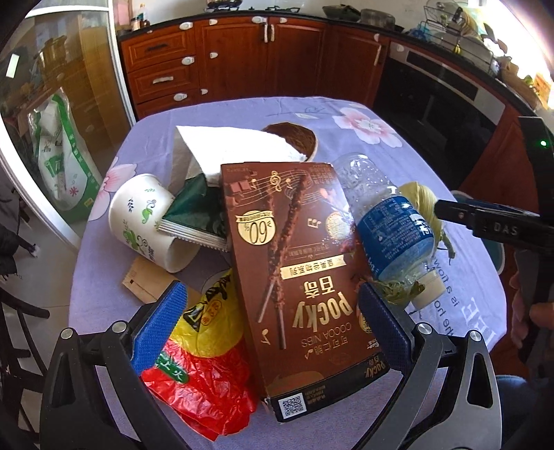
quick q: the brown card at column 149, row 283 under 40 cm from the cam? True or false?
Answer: true
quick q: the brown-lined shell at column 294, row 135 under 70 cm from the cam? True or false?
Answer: true
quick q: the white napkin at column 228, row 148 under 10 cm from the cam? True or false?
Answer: false
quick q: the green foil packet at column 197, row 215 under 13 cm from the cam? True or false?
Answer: false
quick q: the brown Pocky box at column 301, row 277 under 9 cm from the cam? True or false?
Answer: false
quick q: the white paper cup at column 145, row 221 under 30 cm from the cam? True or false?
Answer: true
